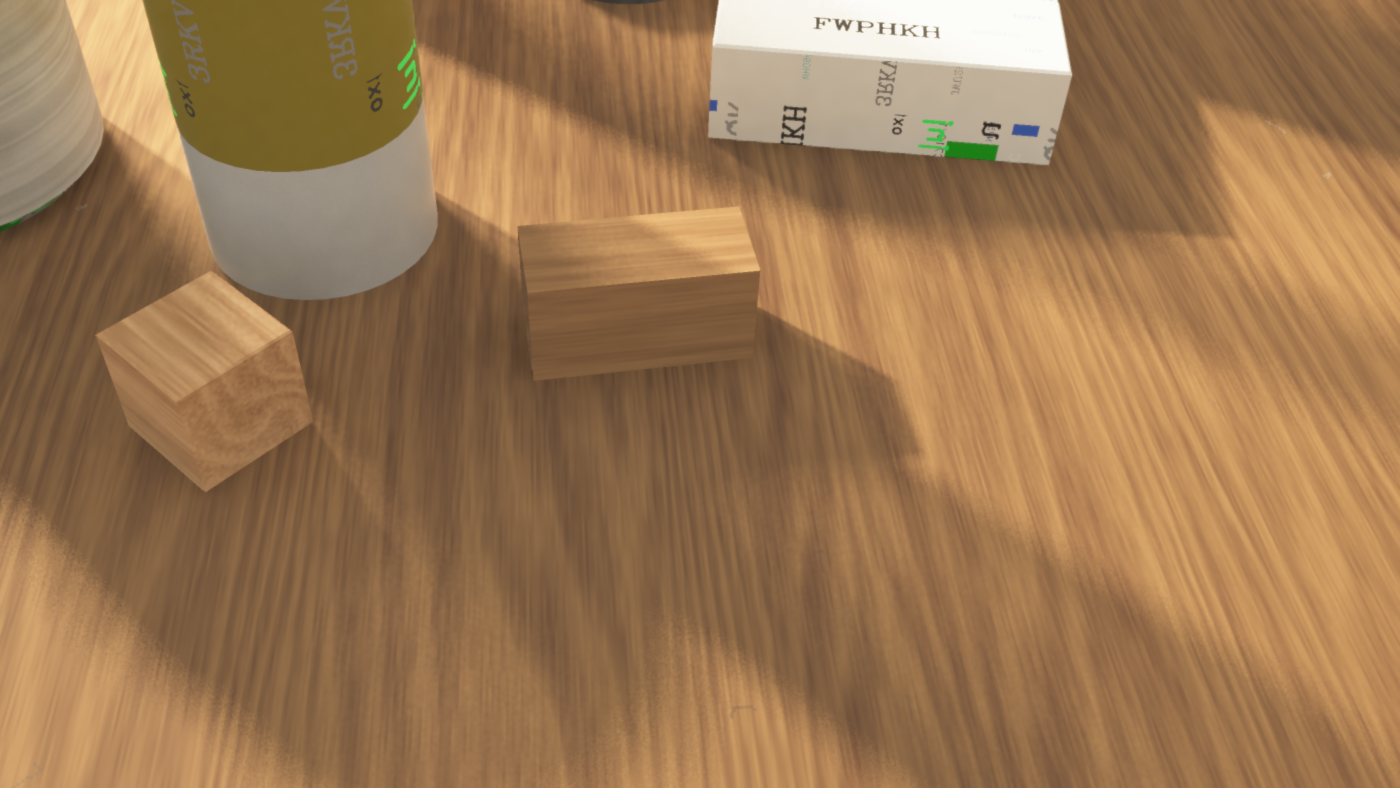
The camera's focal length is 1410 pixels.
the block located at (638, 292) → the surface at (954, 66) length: 124 mm
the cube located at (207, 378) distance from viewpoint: 297 mm
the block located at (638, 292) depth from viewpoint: 328 mm
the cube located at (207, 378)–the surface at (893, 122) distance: 206 mm
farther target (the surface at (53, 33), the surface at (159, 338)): The surface at (53, 33)
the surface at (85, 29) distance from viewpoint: 444 mm
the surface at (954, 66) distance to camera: 390 mm
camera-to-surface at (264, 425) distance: 317 mm
